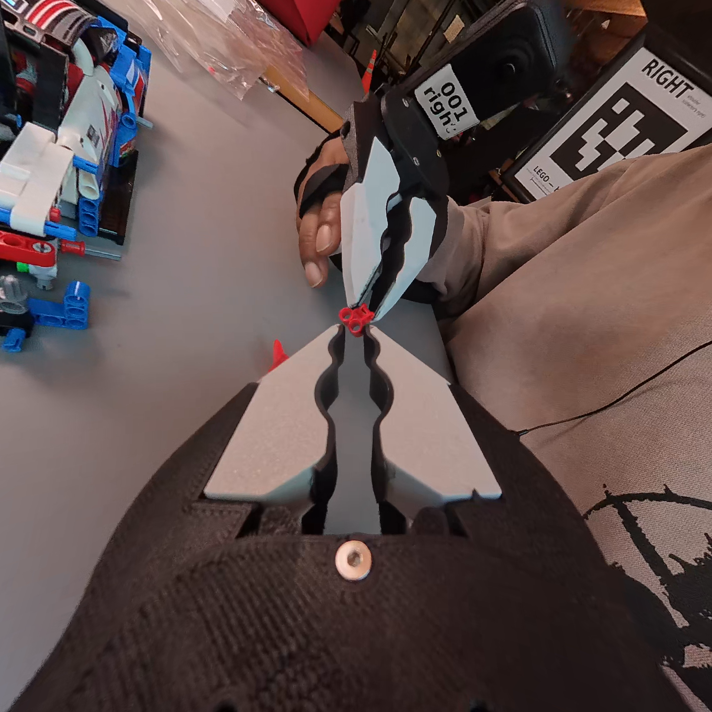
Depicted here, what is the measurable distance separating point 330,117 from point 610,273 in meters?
0.53

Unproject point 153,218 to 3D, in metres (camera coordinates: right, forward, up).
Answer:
(-0.136, 0.200, 0.092)

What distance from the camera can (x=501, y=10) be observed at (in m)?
0.15

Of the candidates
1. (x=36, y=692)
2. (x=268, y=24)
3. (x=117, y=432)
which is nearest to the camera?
(x=36, y=692)

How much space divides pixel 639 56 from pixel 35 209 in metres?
0.92

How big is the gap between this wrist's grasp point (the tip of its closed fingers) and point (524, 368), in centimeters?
18.8

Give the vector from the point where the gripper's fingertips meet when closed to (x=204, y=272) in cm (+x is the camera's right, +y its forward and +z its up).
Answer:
(-10.2, 5.0, 4.2)

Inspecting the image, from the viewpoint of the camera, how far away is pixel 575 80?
155.64 inches

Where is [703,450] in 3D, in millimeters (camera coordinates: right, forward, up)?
(198, 170, -54)

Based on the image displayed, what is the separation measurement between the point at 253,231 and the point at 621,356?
0.998 feet

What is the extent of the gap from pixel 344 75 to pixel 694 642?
121.9 centimetres

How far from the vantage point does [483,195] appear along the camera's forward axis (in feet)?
9.60

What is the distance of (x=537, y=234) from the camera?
1.112 ft

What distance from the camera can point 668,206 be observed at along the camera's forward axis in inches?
9.97

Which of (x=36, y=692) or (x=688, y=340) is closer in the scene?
(x=36, y=692)

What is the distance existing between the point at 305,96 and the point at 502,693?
0.53 m

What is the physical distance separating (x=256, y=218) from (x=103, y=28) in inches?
5.17

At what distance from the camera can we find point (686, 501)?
0.17 metres

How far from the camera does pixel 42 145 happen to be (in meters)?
0.12

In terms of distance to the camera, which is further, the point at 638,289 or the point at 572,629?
the point at 638,289

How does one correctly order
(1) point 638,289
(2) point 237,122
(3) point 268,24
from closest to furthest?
(1) point 638,289 < (2) point 237,122 < (3) point 268,24

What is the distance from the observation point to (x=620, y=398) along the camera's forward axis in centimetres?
20.5

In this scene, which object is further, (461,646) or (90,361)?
(90,361)

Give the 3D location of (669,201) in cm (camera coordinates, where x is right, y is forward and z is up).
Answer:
(26.7, 25.5, 13.1)

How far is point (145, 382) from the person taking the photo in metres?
0.14

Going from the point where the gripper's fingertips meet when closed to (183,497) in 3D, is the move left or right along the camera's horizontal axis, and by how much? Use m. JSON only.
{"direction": "left", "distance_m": 0.037}

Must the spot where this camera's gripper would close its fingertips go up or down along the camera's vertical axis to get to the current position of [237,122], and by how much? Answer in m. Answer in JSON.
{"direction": "up", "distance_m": 0.264}
